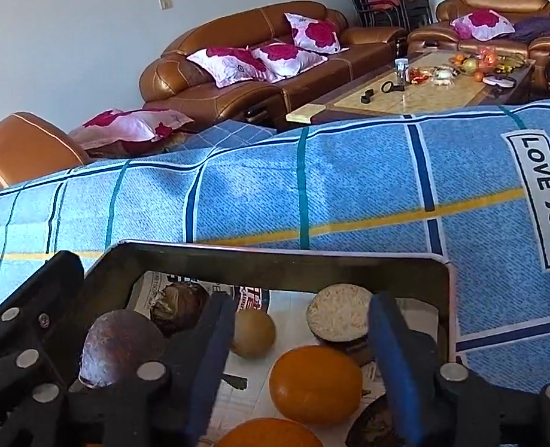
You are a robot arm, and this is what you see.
Query: Find the distance between the point at (463, 257) and the camera. Tell me briefly.
Result: Around 7.3 inches.
Query: Report the depth value at the point at (244, 218). Answer in a sentence.
Result: Its depth is about 9.5 inches.
Query: How far does the camera sit from the blue checked cloth @ (354, 182)? Answer in a sentence.
Result: The camera is 8.8 inches from the blue checked cloth @ (354, 182).
Query: How far off is the metal tray @ (270, 257) from whoever took this picture? Tell me briefly.
Result: Depth: 7.4 inches.
Query: Range to the orange @ (315, 383)? Answer in a sentence.
Result: The depth is 5.3 inches.
Query: I need the actual distance from the orange @ (315, 383) to the metal tray @ (270, 257), not the on-screen one. Answer in a sentence.
Result: They're about 2.9 inches apart.
